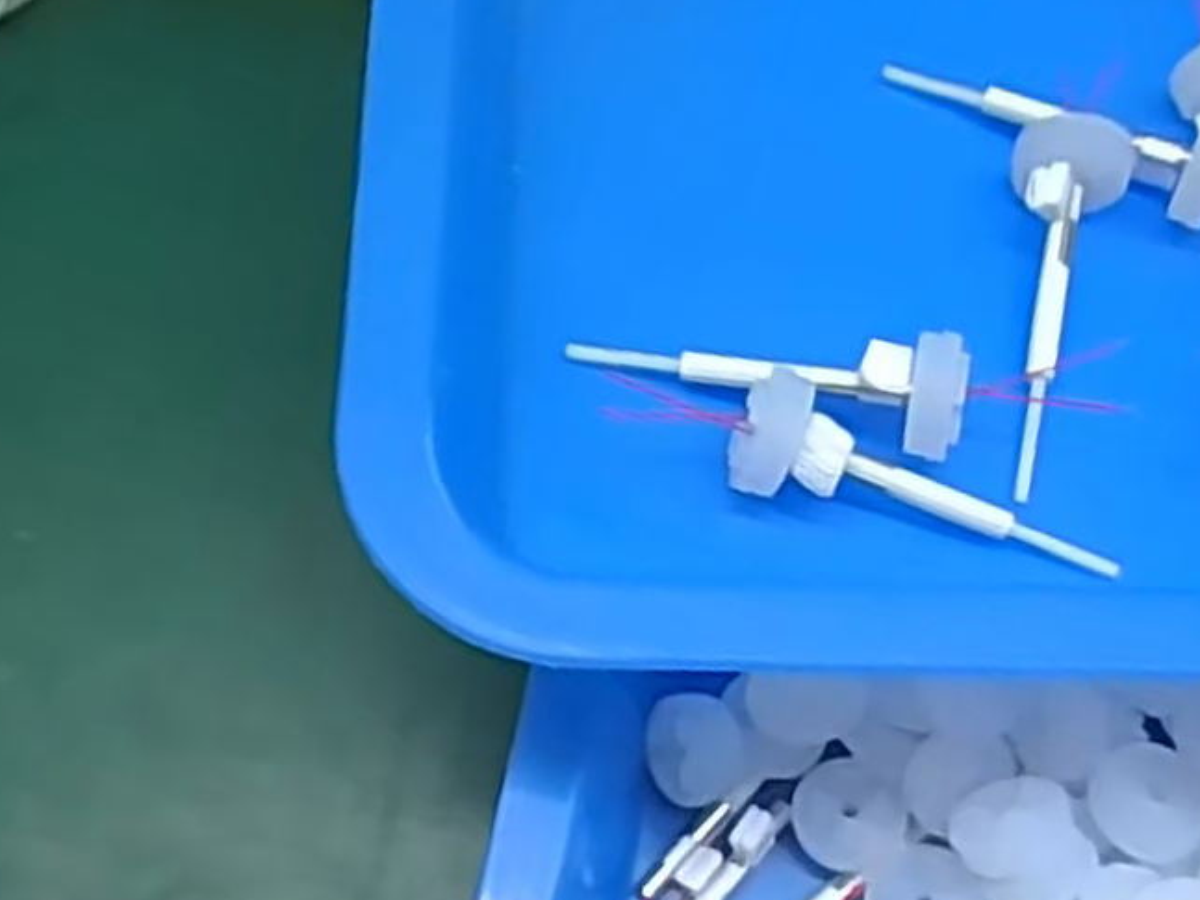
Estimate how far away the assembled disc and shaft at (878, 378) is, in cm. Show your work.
Edges: (568, 360), (971, 360)
Actual size ≈ 6.7 cm
Size in the image = 971 − 568 = 403 px
Focal length ≈ 1470 px
Depth = focal length × actual size ÷ size in the image = 1470 × 6.7 ÷ 403 = 24.4 cm
